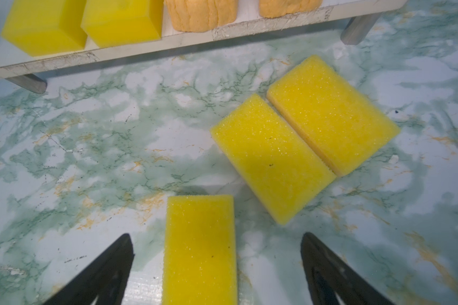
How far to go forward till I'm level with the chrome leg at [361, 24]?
17.0 centimeters

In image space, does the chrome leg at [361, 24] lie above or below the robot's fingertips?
above

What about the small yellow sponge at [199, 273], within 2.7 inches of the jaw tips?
no

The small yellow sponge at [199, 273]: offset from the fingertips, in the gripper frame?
left 1.4 centimeters, down 9.0 centimeters, forward 3.4 centimeters

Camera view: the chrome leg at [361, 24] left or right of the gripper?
right

